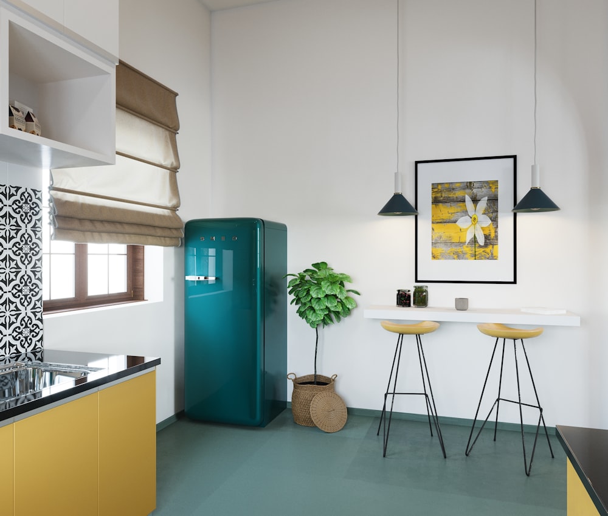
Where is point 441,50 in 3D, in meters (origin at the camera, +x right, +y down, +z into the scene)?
(1.10, -1.66, 3.87)

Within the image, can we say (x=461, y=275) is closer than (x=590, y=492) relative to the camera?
No

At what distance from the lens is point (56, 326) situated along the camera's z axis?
2715mm

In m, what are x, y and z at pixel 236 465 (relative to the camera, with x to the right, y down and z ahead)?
(-0.43, 1.33, 3.10)

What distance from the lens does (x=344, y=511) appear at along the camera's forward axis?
257 centimetres

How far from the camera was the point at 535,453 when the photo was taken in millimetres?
3318

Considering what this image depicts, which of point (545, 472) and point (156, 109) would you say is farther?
point (156, 109)

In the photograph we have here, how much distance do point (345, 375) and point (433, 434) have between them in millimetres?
843

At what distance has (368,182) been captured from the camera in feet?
13.2

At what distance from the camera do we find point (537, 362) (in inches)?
144

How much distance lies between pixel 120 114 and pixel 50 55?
114cm

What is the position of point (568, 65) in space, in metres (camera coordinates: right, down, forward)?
(1.97, -1.43, 3.59)

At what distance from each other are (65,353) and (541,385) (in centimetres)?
327

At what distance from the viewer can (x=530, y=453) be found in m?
3.29

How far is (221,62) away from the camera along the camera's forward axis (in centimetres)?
446

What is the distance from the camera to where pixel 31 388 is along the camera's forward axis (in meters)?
2.06

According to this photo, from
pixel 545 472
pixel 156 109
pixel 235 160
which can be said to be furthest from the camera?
pixel 235 160

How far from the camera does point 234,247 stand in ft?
12.2

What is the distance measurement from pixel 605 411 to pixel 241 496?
2680mm

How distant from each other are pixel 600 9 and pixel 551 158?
1.12 metres

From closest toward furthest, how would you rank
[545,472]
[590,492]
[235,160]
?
[590,492] → [545,472] → [235,160]

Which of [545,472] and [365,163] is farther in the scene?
[365,163]

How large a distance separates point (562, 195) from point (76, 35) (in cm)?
331
